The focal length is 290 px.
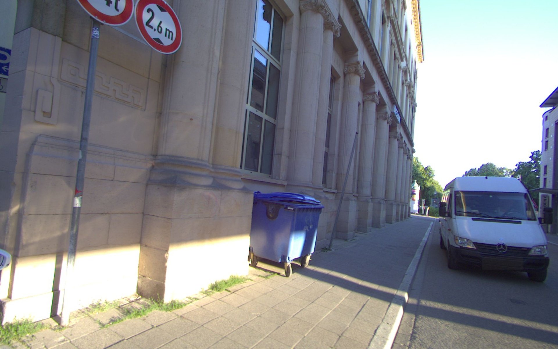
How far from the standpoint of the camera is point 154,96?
3.62 metres

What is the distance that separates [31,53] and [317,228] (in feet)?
15.2

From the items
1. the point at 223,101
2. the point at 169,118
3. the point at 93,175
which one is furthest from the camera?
the point at 223,101

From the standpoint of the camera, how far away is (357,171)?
41.7ft

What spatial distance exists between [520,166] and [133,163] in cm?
8179

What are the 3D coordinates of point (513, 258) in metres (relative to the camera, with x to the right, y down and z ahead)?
(5.03, 1.58, 6.18)

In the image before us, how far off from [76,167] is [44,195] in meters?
0.35

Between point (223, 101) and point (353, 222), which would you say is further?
point (353, 222)

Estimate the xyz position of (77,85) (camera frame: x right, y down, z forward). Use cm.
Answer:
(-204, -94, 288)

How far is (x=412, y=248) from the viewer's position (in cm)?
1018

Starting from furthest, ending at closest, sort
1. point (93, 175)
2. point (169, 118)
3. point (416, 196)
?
point (416, 196) → point (169, 118) → point (93, 175)

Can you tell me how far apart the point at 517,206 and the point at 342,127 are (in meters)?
5.50

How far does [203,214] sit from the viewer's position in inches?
144

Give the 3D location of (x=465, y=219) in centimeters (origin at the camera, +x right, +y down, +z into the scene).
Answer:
(465, 90, 720)

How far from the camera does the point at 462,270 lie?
7512mm

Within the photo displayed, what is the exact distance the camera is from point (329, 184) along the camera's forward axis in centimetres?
991

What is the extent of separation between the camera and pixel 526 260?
6072 millimetres

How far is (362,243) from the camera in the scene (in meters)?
9.85

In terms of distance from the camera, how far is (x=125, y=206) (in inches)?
128

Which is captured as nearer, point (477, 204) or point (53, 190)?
point (53, 190)

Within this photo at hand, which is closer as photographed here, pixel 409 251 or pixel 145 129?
pixel 145 129

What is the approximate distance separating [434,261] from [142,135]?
8.60m

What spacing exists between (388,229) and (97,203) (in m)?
15.3
